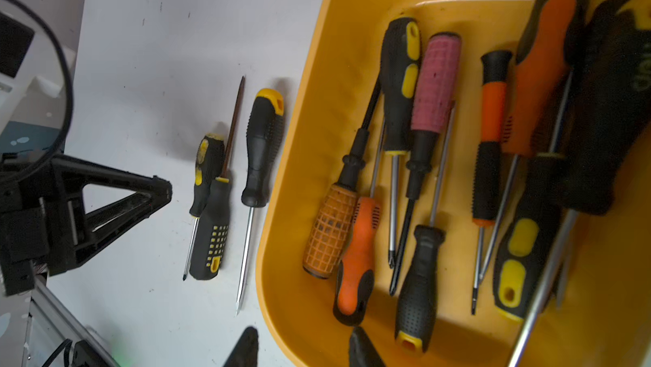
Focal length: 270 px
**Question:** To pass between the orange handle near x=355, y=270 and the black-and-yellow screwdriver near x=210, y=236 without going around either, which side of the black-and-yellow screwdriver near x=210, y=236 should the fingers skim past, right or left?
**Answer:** right

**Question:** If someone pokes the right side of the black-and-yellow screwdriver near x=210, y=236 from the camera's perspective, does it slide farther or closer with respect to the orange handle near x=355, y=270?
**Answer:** farther

